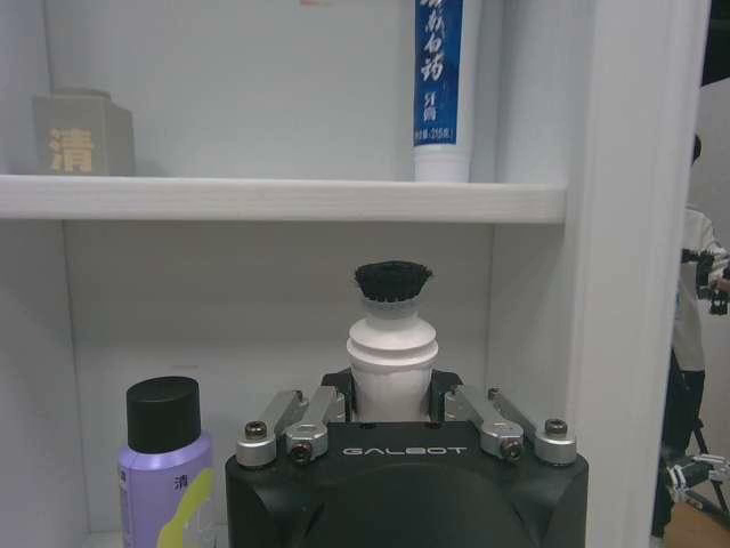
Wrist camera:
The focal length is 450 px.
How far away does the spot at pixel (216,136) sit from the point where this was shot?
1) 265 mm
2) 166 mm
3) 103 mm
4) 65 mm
1) 265 mm
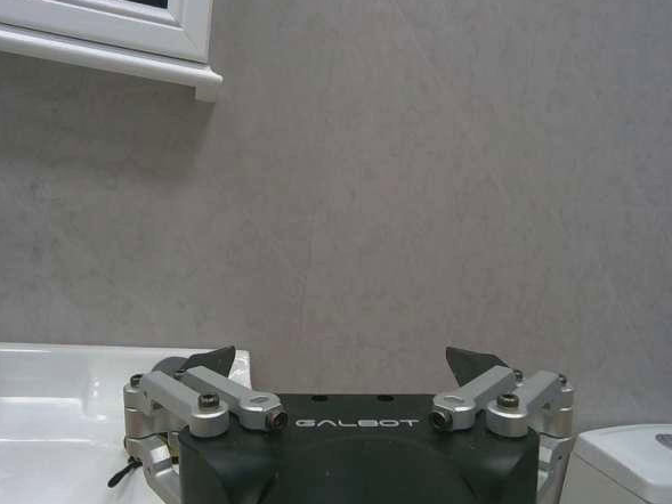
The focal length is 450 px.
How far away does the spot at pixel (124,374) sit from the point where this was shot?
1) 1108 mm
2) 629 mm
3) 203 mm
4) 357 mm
2) 629 mm
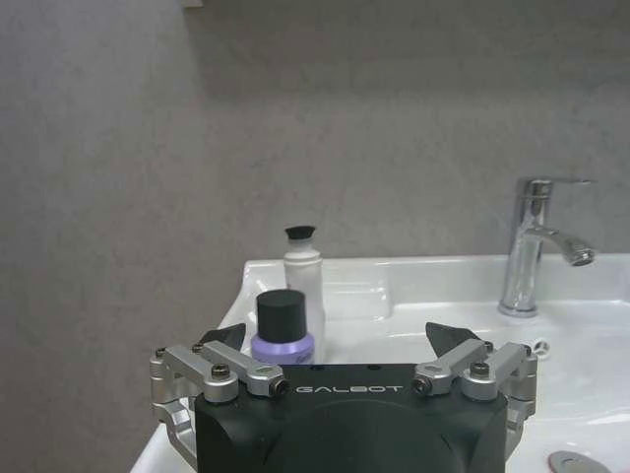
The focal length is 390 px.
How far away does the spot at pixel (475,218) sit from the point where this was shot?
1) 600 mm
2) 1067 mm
1) 600 mm
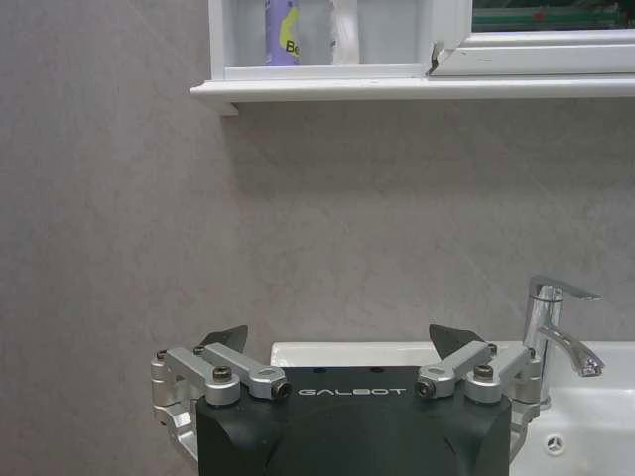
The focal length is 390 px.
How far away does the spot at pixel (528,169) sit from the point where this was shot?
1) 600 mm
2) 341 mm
1) 600 mm
